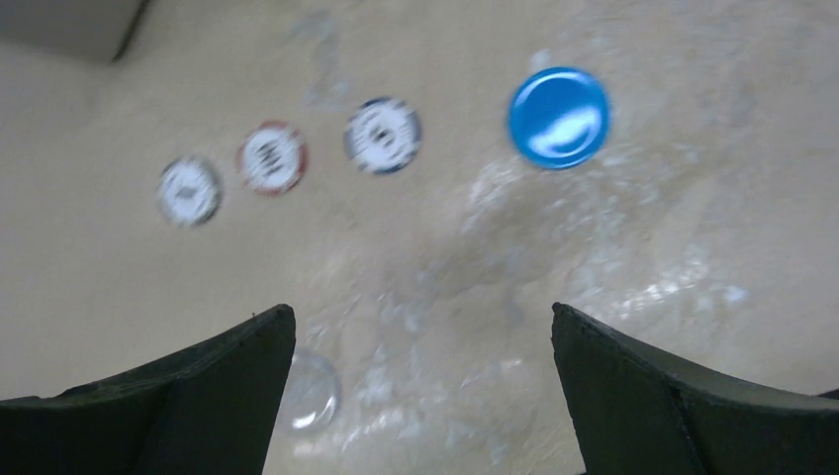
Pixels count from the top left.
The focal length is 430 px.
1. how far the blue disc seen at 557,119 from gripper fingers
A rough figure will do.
The blue disc seen at 557,119 sits 13 cm from the gripper's fingertips.
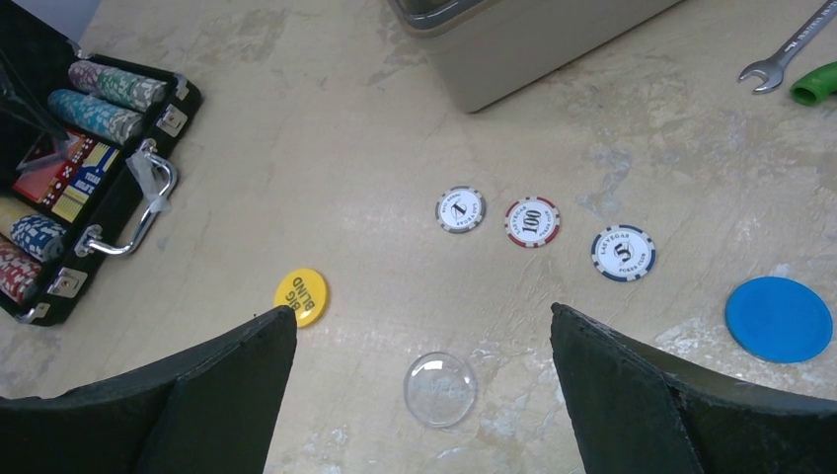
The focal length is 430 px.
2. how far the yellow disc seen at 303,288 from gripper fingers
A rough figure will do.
The yellow disc seen at 303,288 sits 23 cm from the gripper's fingertips.
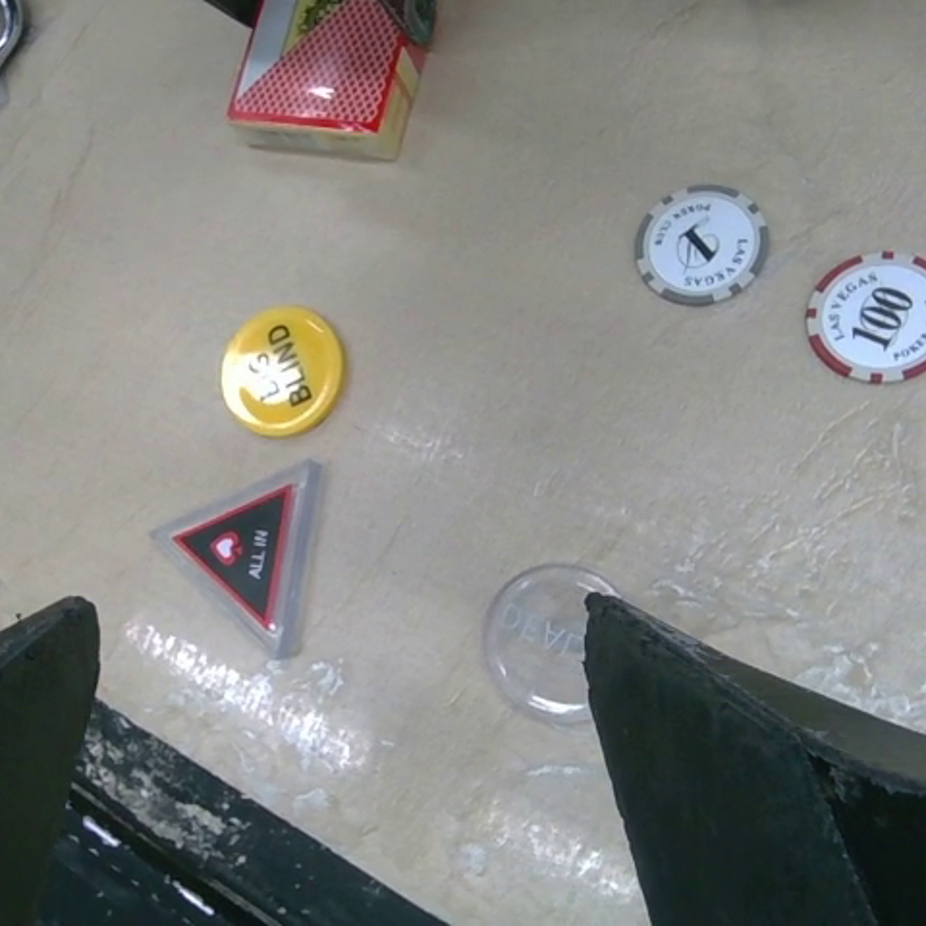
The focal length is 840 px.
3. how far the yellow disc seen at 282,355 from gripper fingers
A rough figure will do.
The yellow disc seen at 282,355 sits 18 cm from the gripper's fingertips.
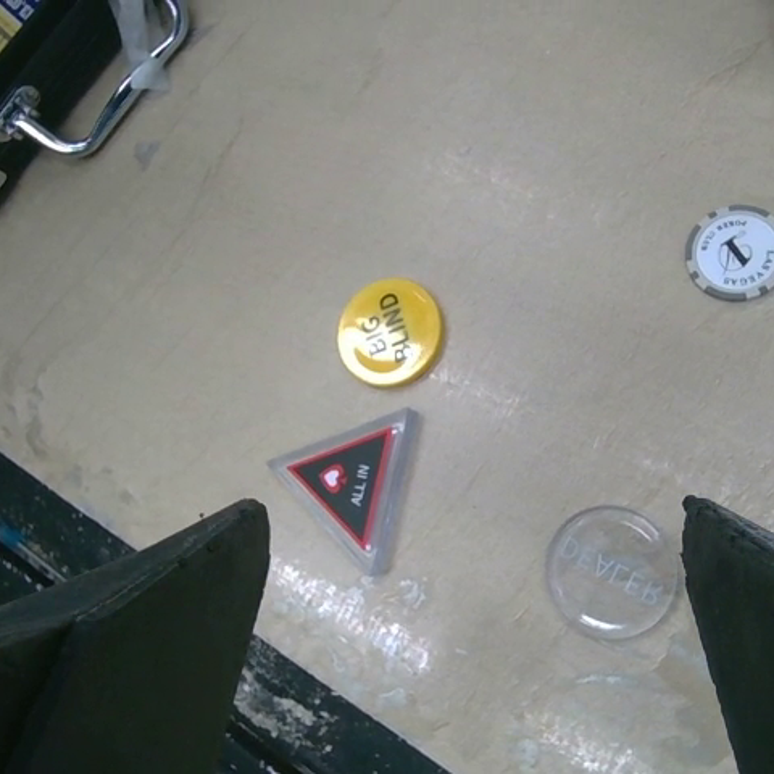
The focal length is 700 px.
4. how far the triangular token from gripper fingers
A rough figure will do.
The triangular token sits 17 cm from the gripper's fingertips.
